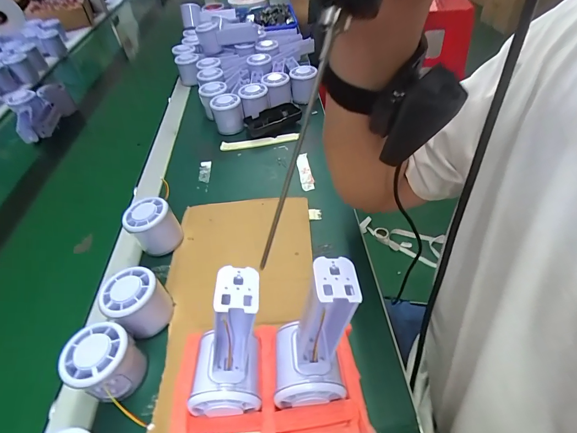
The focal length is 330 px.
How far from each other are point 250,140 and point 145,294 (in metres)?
0.346

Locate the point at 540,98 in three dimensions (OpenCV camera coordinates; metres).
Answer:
(0.185, -0.087, 0.241)

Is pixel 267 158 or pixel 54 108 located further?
pixel 54 108

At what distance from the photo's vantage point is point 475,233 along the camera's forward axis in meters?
0.318

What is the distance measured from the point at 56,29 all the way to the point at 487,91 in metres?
1.077

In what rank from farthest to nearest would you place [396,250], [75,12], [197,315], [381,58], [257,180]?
[396,250] → [75,12] → [257,180] → [197,315] → [381,58]

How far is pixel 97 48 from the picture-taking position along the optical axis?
3.416 ft

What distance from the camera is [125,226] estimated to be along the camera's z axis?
1.307 feet

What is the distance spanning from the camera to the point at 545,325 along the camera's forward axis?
0.237 meters

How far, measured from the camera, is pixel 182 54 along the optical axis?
0.728 meters

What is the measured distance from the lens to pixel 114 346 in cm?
29.8

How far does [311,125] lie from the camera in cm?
64.6

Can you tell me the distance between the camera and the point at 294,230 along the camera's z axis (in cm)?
43.0

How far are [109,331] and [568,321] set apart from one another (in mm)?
367

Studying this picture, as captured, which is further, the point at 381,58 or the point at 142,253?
the point at 142,253

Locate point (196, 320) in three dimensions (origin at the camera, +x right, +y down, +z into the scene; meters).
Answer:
(-0.100, 0.114, 0.359)

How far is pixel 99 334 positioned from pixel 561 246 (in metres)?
0.376

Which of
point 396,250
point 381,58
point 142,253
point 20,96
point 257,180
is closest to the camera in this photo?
point 381,58

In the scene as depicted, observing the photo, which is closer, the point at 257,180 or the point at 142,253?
the point at 142,253

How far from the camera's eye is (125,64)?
1.265 m

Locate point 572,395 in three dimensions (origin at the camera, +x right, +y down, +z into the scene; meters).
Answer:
(0.190, 0.120, 0.221)

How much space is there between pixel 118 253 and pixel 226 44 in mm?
556

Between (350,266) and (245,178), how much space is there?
1.180ft
